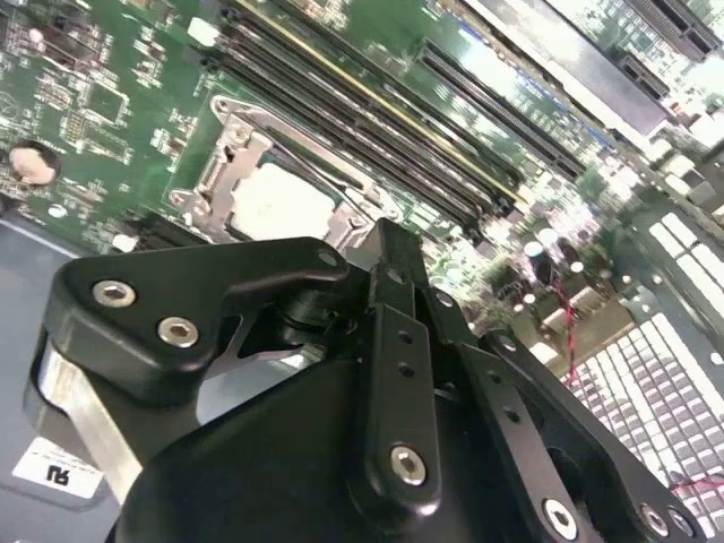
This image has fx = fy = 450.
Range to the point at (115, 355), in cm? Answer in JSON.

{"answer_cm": 6.8}

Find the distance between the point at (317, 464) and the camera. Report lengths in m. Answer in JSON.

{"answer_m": 0.067}

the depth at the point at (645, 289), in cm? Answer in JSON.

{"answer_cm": 21.2}

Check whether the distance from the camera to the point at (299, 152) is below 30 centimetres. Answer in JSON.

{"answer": true}

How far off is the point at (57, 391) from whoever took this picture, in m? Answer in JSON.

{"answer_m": 0.075}

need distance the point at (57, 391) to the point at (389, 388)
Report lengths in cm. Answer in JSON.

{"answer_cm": 5.6}

